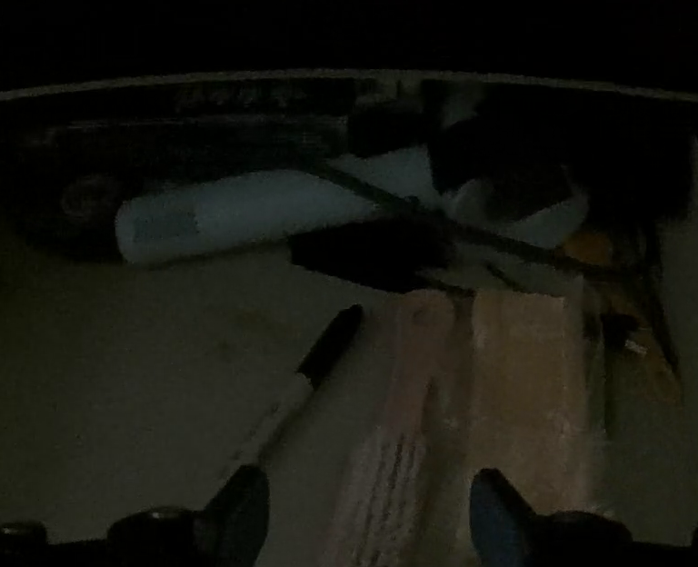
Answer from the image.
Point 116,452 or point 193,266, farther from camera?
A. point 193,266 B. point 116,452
A
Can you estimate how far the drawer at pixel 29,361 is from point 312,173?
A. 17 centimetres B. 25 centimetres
A
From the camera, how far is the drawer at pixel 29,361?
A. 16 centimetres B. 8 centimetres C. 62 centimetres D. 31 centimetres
D
